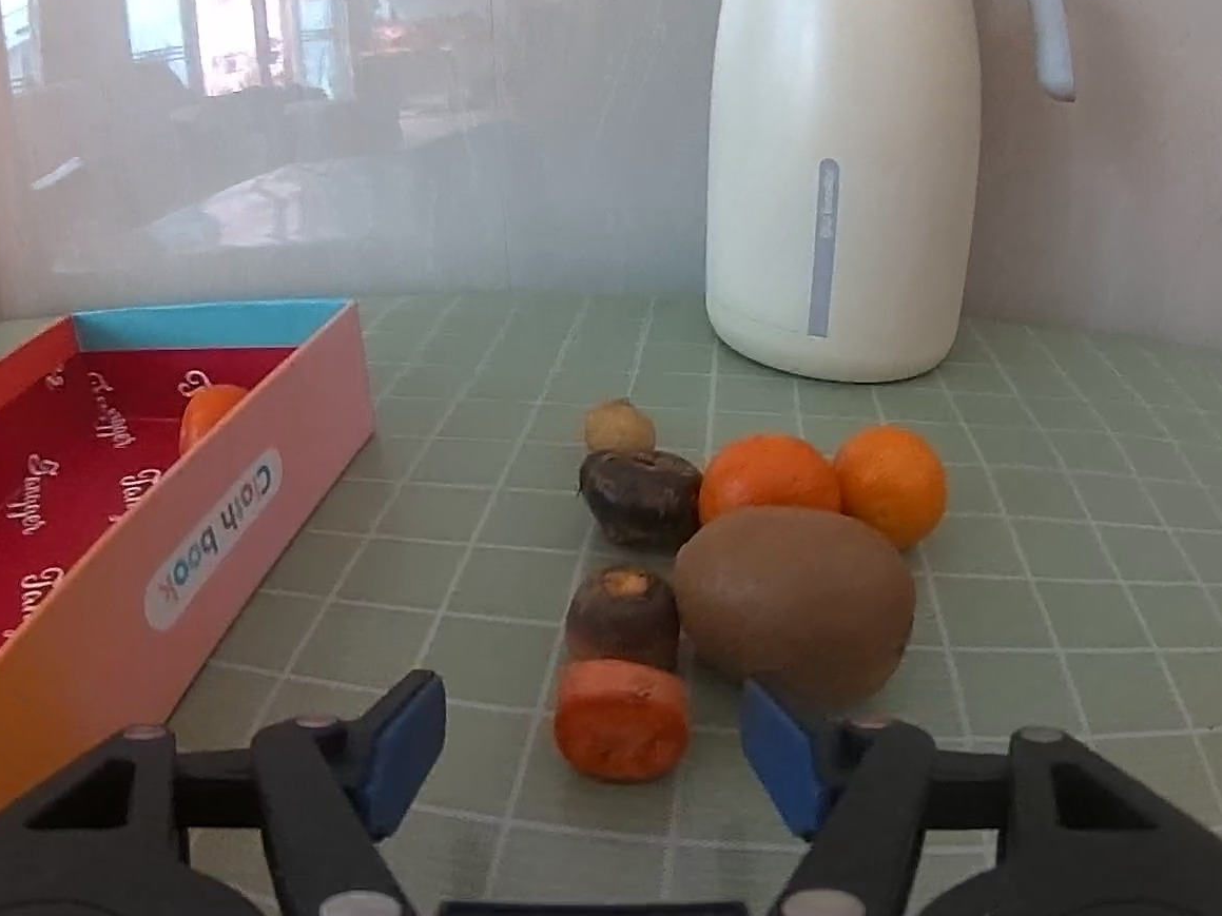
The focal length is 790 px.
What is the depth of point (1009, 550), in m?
0.237
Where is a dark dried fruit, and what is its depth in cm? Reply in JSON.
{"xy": [639, 497], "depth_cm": 23.1}
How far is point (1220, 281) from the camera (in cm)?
37.4
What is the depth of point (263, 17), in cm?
40.3
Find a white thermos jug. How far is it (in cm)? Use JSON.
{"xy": [844, 150], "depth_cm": 28.3}
